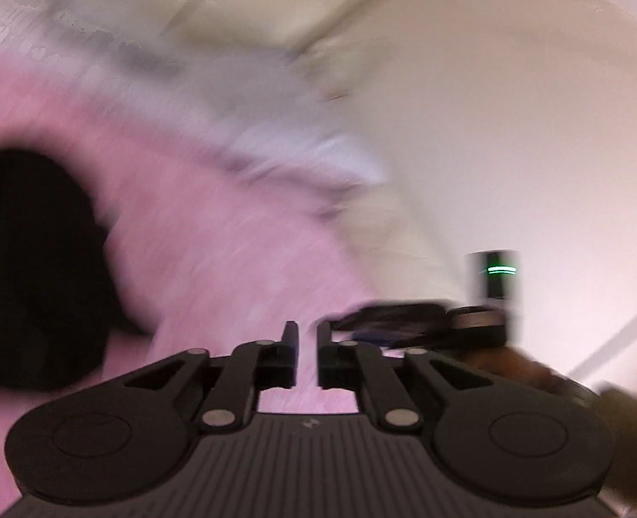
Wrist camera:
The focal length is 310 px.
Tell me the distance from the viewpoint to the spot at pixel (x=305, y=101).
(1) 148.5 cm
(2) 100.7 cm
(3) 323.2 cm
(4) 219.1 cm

2

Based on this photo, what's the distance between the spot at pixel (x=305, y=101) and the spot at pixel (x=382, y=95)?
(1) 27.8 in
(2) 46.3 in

1

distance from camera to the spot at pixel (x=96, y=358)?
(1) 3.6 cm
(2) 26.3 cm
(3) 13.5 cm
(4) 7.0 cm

2

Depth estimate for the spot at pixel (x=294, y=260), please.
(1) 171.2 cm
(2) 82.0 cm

2

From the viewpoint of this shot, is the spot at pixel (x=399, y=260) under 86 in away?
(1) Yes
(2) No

1

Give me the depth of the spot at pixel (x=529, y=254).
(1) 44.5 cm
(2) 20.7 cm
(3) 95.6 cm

3

